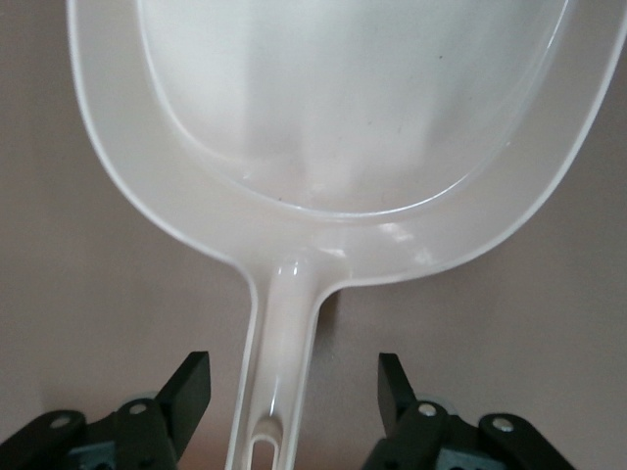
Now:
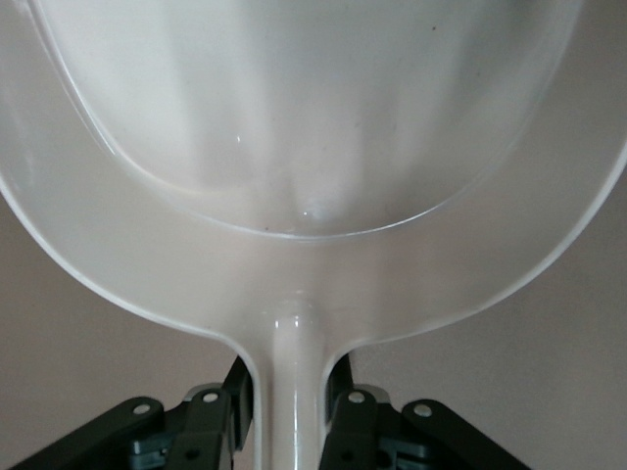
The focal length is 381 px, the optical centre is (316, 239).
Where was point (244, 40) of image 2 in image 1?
out of view
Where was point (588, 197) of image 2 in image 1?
[595, 73]
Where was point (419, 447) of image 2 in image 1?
on the gripper
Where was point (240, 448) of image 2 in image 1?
on the gripper
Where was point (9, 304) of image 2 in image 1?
[44, 152]
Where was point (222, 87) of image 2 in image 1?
out of view
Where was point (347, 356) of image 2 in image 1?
on the gripper
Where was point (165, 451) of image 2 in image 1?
on the gripper
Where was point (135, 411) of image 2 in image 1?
on the gripper
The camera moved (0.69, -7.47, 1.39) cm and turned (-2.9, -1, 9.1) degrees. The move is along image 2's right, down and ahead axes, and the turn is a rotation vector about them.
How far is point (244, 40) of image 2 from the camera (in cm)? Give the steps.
Same point in image 1: out of view, so can't triangulate
Estimated depth: about 16.0 cm
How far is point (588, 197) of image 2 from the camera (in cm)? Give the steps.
Same point in image 1: (595, 73)
Lens distortion: small
Corrected for the turn = (595, 73) rotated by (2.9, 1, -9.1) degrees = (580, 3)
Shift in y = 3 - 197 = -194 px
Pixels from centre = 3 - 239 = -236 px
Depth = (focal length * move down - pixels from centre * move ahead) / shift = (381 * (-7.47) - (-236) * 1.39) / (-194) = (-2846.07 - (-328.04)) / (-194) = -2518.03 / (-194) = 13.0 cm
